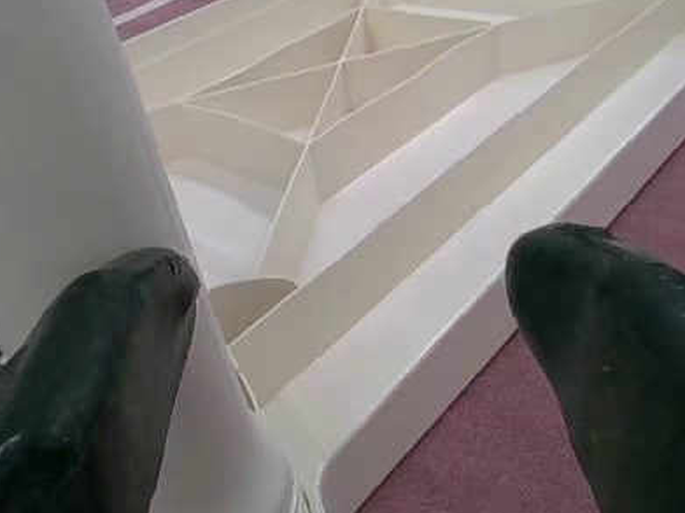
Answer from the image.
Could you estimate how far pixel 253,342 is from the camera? 172 millimeters
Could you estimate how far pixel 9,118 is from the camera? 89 millimeters
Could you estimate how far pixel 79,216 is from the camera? 97 millimeters
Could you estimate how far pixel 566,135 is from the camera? 275 millimeters
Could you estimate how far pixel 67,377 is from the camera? 65 millimeters
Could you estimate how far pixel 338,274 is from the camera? 191 millimeters
